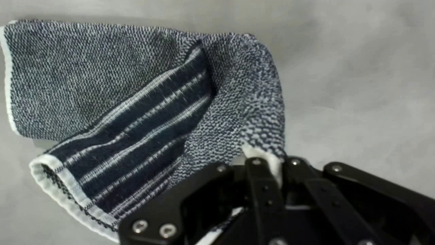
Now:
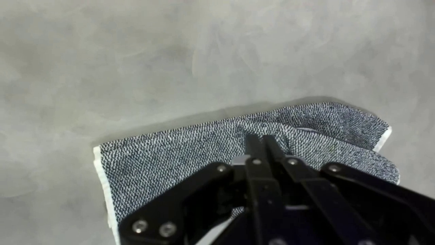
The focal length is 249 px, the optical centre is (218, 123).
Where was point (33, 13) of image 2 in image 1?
out of view
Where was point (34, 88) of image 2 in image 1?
out of view
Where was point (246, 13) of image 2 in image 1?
out of view
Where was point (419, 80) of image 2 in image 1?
out of view
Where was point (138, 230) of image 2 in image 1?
on the gripper
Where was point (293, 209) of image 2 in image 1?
on the gripper
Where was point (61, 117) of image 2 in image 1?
out of view
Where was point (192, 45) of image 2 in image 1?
out of view
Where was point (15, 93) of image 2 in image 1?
out of view
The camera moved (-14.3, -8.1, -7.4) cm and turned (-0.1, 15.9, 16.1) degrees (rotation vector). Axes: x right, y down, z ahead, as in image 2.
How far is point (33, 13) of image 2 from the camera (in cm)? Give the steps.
Same point in image 1: out of view, so can't triangulate
Estimated depth ~ 25.1 cm
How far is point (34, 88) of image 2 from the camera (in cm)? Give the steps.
Same point in image 1: out of view, so can't triangulate
Estimated depth ~ 26.2 cm
